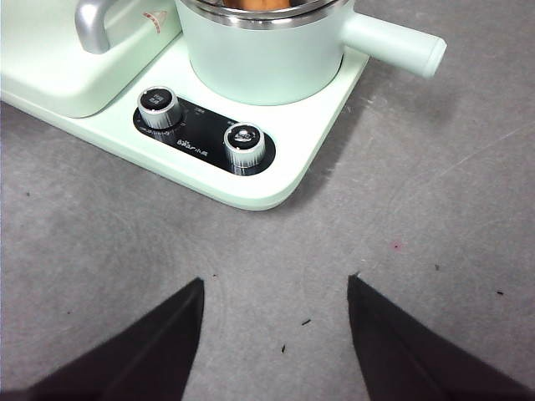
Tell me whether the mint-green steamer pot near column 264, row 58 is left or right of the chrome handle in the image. right
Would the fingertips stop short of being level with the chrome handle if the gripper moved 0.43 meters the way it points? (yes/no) No
